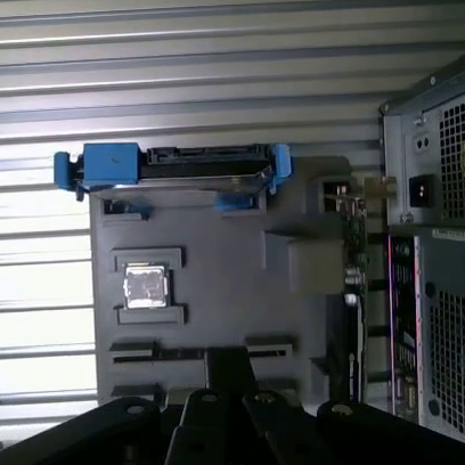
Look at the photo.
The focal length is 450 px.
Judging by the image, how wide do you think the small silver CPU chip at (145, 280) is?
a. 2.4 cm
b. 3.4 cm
b

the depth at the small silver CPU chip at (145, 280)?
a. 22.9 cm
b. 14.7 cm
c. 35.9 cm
c

